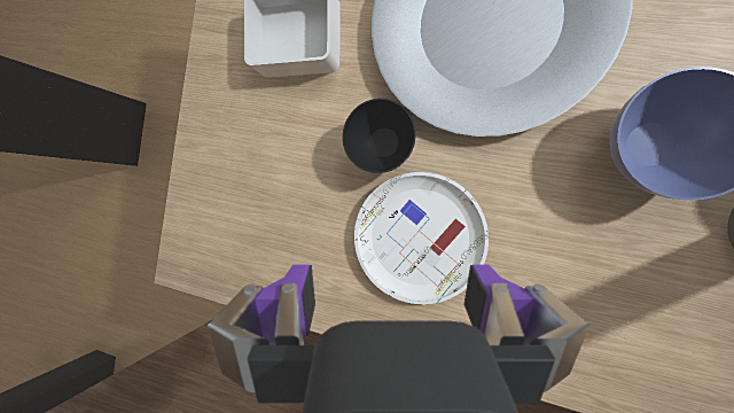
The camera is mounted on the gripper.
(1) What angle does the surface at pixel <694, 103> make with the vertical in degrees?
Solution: 39 deg
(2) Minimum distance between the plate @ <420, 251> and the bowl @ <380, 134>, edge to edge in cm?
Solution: 1.2 centimeters
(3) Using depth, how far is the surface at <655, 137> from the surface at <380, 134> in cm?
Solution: 29.1 centimeters
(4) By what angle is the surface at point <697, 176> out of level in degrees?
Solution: 53 deg
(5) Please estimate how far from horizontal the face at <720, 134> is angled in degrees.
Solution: 52 deg
